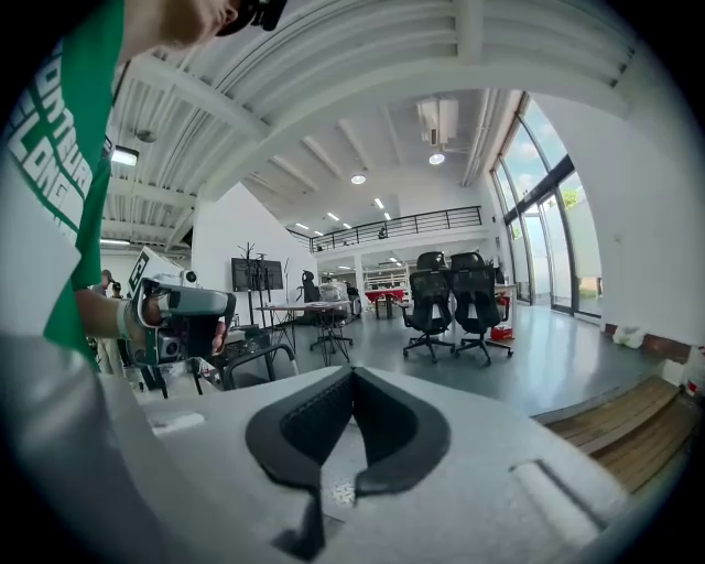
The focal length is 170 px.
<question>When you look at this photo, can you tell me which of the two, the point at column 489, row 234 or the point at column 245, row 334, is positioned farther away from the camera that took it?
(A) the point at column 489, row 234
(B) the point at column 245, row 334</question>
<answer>(A)</answer>
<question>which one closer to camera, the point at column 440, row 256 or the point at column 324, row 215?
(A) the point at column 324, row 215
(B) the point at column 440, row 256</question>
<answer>(B)</answer>
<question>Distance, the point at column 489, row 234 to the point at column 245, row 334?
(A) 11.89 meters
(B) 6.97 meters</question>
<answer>(B)</answer>
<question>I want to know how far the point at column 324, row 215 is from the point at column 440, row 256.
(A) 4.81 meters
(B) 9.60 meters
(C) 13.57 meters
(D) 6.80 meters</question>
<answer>(D)</answer>
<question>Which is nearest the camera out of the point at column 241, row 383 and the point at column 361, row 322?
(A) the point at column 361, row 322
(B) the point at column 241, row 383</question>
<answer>(B)</answer>
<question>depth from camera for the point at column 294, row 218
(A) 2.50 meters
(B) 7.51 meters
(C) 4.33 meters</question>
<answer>(B)</answer>
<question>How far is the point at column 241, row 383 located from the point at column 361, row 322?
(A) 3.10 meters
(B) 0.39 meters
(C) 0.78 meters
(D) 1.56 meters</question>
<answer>(A)</answer>
